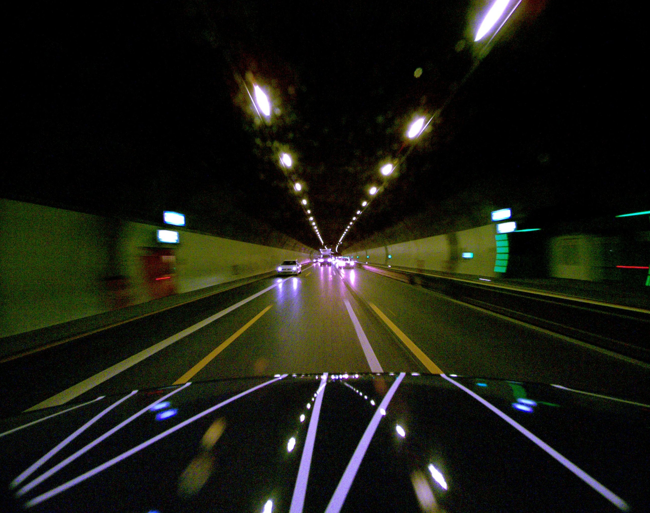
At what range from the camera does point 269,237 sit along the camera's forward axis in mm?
25218

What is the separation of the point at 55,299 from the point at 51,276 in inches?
23.7

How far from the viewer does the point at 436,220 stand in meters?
18.3

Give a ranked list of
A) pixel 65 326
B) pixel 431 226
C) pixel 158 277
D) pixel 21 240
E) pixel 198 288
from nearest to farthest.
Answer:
pixel 21 240 → pixel 65 326 → pixel 158 277 → pixel 198 288 → pixel 431 226

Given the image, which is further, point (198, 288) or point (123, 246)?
point (198, 288)

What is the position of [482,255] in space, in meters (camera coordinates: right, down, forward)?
(9.78, -0.24, 14.28)

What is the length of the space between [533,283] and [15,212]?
1786cm

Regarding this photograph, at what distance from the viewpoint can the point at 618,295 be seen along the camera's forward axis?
7.58 metres

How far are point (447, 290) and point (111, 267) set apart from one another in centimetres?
1135

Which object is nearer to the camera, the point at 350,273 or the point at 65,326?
the point at 65,326

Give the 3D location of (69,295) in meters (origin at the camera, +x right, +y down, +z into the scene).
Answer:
(-7.04, 1.01, 6.25)

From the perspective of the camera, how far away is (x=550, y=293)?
855 cm

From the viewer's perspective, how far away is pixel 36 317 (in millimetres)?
5469

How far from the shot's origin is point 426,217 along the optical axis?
19351 millimetres

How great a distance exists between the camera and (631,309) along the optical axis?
610cm

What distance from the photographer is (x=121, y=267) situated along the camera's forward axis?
791cm

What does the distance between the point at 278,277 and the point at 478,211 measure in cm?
1524

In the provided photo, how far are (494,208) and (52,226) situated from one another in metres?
17.3

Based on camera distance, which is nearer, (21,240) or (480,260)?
(21,240)

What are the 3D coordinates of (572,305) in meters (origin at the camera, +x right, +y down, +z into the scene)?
(7.56, 1.42, 7.00)

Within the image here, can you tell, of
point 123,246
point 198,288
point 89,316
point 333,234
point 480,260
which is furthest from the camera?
point 333,234

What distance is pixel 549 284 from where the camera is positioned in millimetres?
10180

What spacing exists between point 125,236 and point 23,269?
9.07 ft
